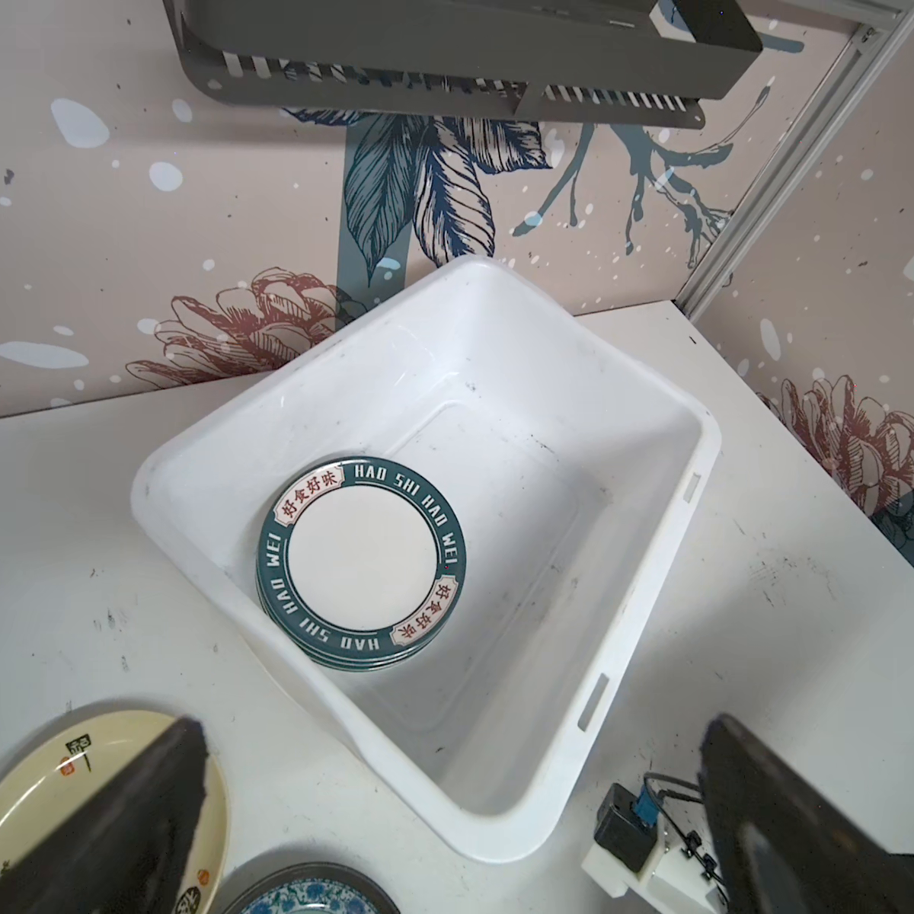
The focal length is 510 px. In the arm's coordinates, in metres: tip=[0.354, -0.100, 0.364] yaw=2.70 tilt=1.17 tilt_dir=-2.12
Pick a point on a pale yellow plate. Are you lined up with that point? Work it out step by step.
Pale yellow plate: at (81, 756)
Where the gripper would land if it went straight down: (330, 860)
Gap right in the image ~ -0.172 m
Gap up in the image ~ 0.053 m
Image right, in the arm's axes = (cos(yaw), sin(yaw)) = (cos(2.70), sin(2.70)) = (-0.904, 0.427)
Image up, in the arm's axes = (-sin(yaw), cos(yaw)) = (-0.427, -0.904)
Move = gap right * image right + gap up * image up = -0.172 * (-0.904, 0.427) + 0.053 * (-0.427, -0.904) = (0.133, -0.121) m
New position = tip + move = (0.354, -0.100) + (0.133, -0.121) = (0.487, -0.221) m
Length of the move = sqrt(0.133**2 + (-0.121)**2) = 0.180 m
Lined up (within 0.02 m)? 0.180 >= 0.02, so no
